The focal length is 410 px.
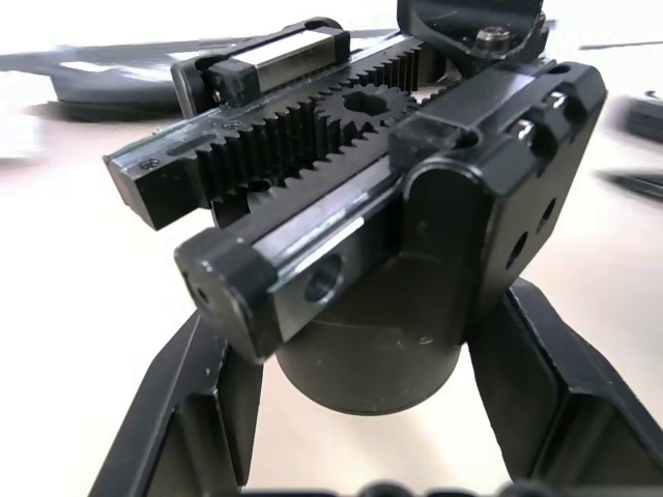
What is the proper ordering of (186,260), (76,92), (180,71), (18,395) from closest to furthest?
(186,260)
(180,71)
(18,395)
(76,92)

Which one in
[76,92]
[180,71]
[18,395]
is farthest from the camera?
[76,92]

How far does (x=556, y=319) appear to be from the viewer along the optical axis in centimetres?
6.7

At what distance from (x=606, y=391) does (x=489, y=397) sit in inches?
0.90

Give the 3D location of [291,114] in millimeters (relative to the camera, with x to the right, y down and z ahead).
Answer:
(-6, -21, 66)

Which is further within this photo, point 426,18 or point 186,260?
point 426,18

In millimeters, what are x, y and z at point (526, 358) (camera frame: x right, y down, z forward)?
(31, 18, 64)

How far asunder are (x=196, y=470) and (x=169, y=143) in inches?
1.91

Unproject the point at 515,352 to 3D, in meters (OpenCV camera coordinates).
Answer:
(0.030, 0.018, 0.067)

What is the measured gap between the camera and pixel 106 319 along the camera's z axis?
0.18 meters

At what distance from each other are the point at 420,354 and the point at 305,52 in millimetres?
58

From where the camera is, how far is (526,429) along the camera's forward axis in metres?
0.07

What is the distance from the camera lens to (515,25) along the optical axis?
68mm

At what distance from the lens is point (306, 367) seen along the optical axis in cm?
8.4

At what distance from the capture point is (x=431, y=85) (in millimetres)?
80

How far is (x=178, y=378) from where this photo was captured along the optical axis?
61 millimetres

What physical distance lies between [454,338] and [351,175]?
3.1 centimetres

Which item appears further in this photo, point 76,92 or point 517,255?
point 76,92

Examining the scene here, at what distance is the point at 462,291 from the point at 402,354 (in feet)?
0.08

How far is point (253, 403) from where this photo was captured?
78 millimetres

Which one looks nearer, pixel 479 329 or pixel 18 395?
pixel 479 329

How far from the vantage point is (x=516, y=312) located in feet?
0.23

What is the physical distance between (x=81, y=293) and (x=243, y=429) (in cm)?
16.8
